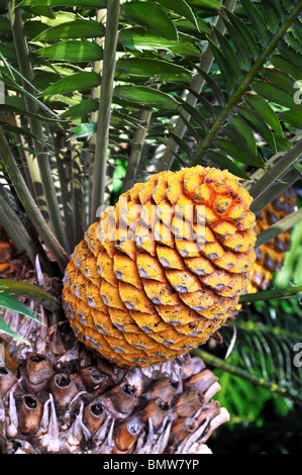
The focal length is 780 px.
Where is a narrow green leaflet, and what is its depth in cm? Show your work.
Position in the image: (153, 69)
Edge pixels: (116, 64), (190, 74)
Apparent size = sqrt((190 - 116)^2 + (74 - 64)^2) = 75 px
Actual size: about 12.5 cm
Depth = focal length * actual size / apparent size = 780 * 12.5 / 75 = 130.0 cm
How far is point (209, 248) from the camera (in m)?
1.197
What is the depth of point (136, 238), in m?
1.227
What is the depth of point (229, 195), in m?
1.189
